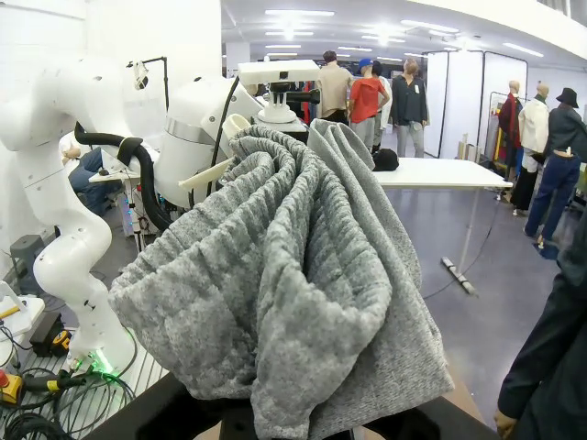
Q: What's the distance to point (541, 217) from the camera position?
A: 2.63 metres
Q: Is distance camera to point (127, 253) smaller than 4.8 metres? Reply YES or NO.
A: YES
Q: I'm trying to tell which is farther from the camera, point (500, 159) or point (378, 20).
A: Point (378, 20)
Q: How far does the camera sit from point (174, 16)?
A: 3.15 metres
Q: how far away is point (20, 245) from the camera in this shot
A: 2.02 metres
Q: Is distance camera to point (521, 72) smaller than 2 metres? Reply YES or NO.
A: NO
Q: how far is point (127, 253) from point (174, 16) in real life
A: 2.73 metres
Q: Measure the straight-line distance from point (500, 159) to point (521, 72).
A: 1.55 metres
